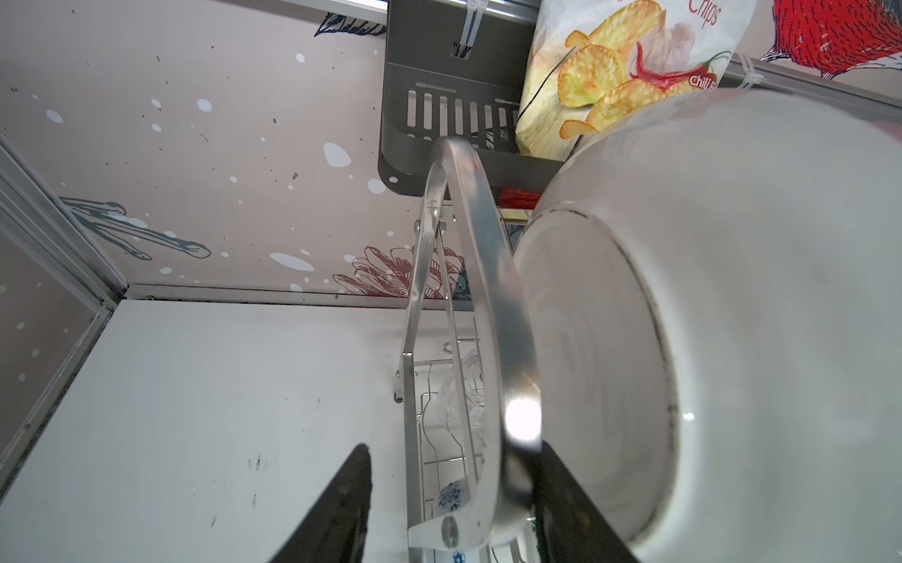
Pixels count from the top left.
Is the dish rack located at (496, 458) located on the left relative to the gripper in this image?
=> No.
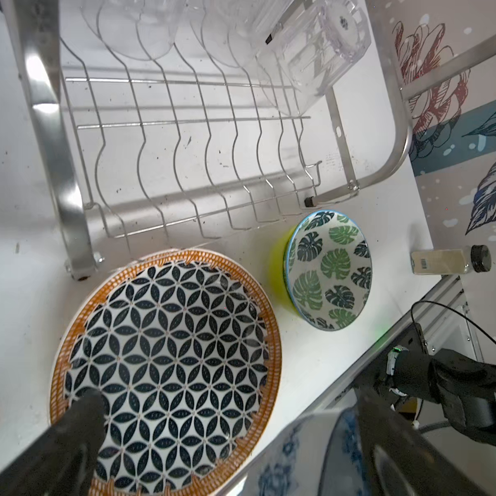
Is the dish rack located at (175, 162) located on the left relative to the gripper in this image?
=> Yes.
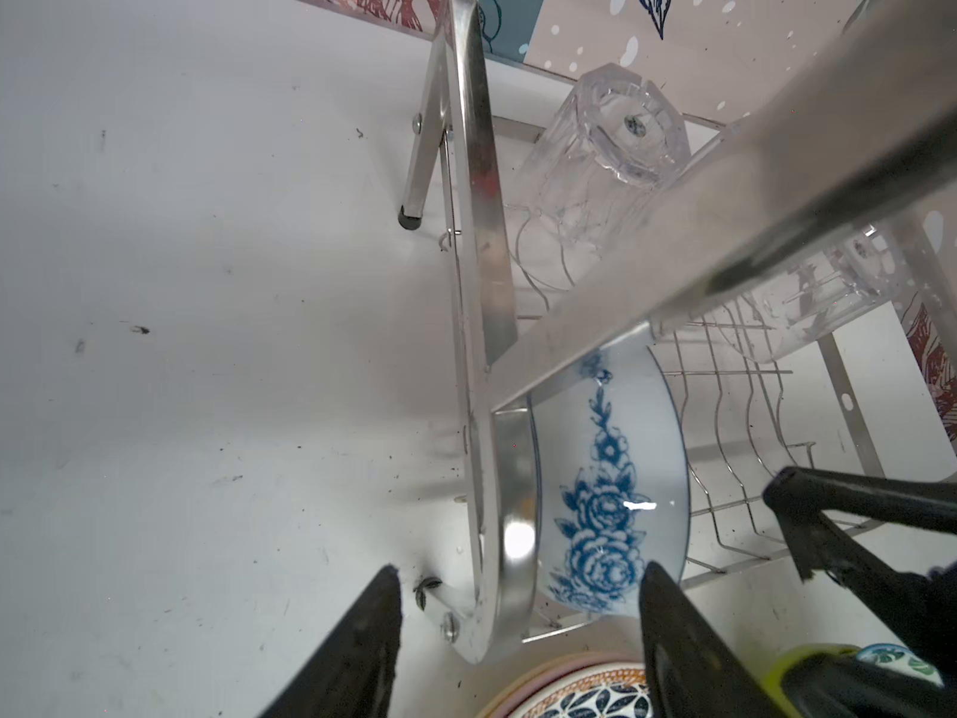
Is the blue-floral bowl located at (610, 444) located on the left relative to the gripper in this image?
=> No.
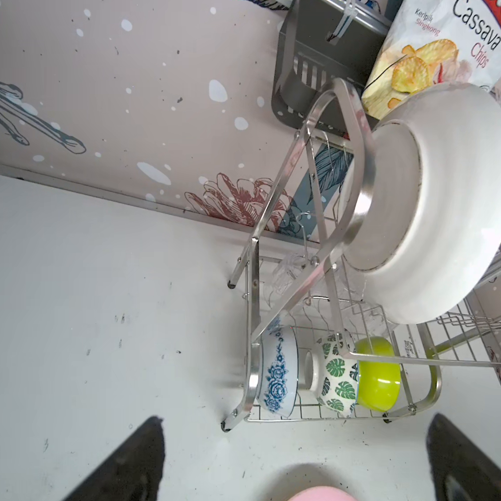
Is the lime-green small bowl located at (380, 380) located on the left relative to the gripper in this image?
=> No.
